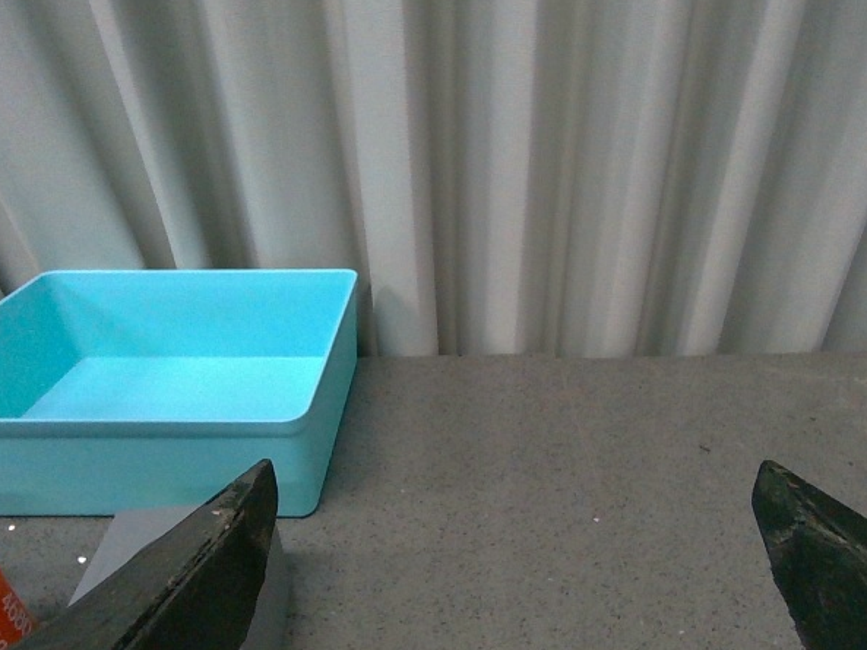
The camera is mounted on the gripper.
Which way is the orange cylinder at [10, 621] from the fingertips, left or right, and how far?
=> Left 25 centimeters.
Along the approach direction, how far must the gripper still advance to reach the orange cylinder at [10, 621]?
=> 12 centimeters.
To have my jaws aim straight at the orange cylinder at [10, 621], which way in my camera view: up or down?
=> Down.
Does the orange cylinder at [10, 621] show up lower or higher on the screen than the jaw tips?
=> Lower.
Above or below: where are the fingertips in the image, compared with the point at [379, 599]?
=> Above.
